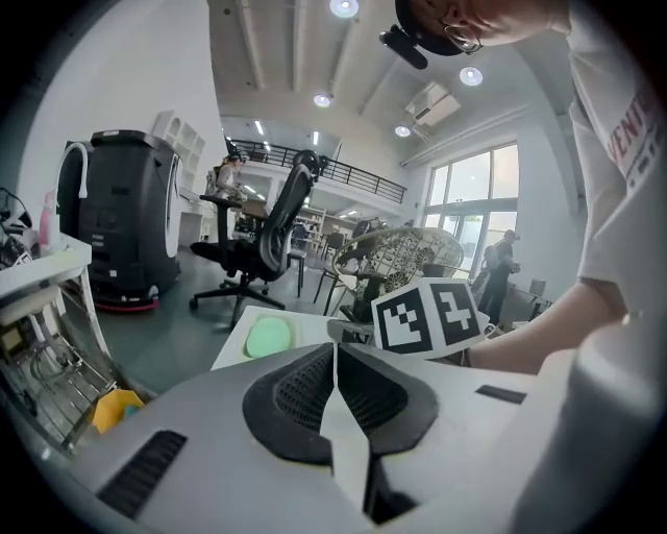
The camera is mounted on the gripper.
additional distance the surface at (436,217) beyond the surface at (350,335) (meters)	4.42
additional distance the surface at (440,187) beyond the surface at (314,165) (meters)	3.59
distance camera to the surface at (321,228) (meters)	5.63
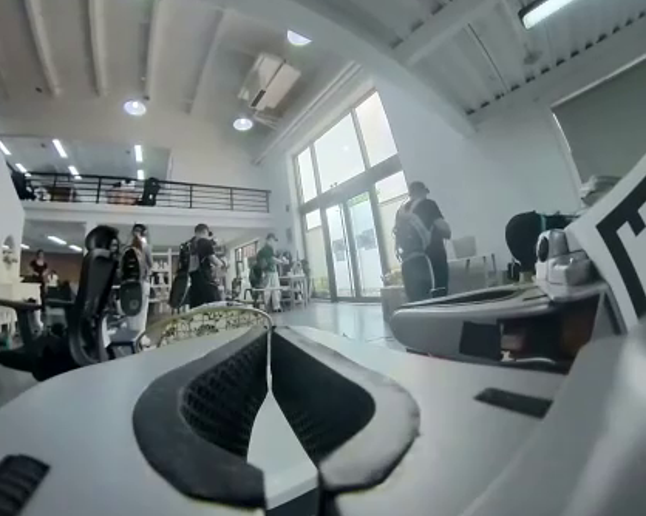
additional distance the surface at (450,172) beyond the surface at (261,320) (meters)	2.40
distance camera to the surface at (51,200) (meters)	3.20
